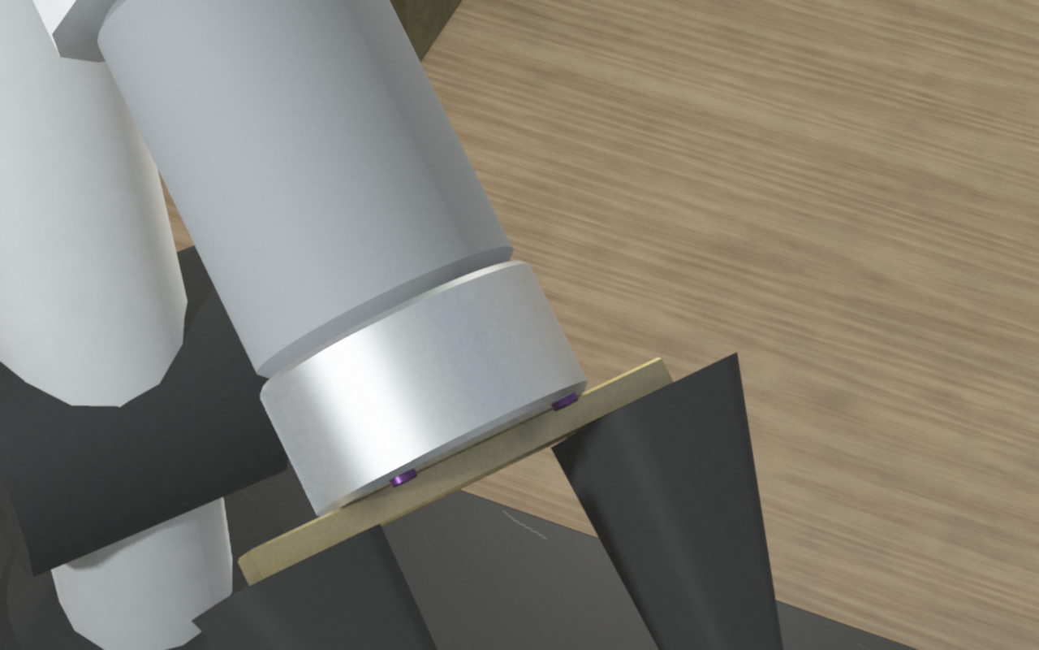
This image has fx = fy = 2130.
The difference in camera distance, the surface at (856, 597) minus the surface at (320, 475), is 1478 mm.
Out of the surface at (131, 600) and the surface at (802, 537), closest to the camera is the surface at (131, 600).
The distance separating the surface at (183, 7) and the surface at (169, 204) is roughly 1801 mm.
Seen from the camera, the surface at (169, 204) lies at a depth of 2149 mm.
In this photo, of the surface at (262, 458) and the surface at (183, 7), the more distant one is the surface at (262, 458).
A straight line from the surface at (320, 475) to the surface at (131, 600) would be 429 mm long.
